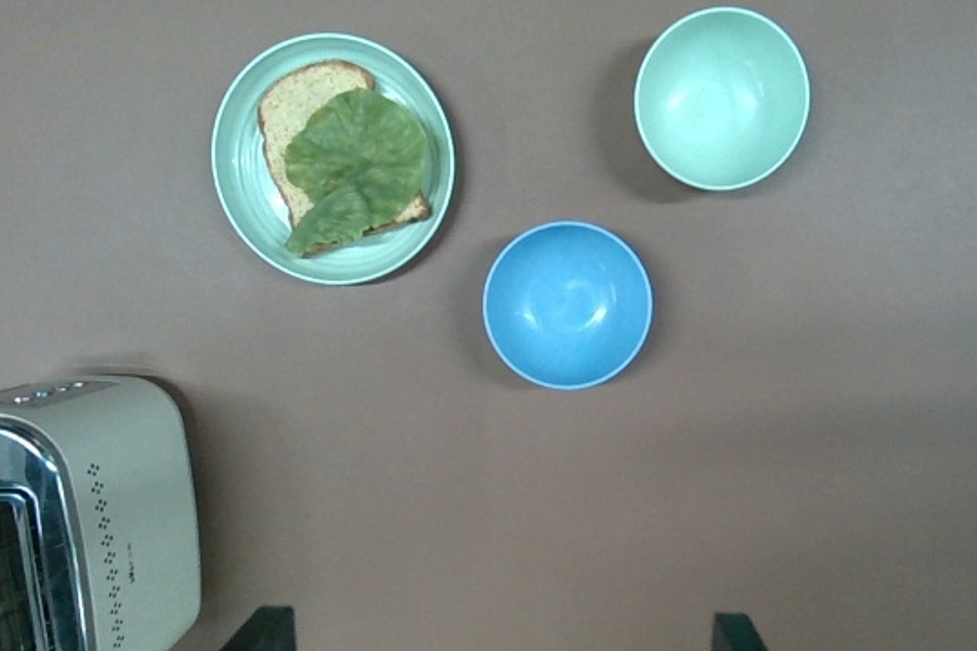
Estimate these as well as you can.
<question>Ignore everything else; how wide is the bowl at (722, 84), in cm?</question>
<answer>13.5</answer>
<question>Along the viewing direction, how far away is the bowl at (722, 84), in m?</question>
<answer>0.579</answer>
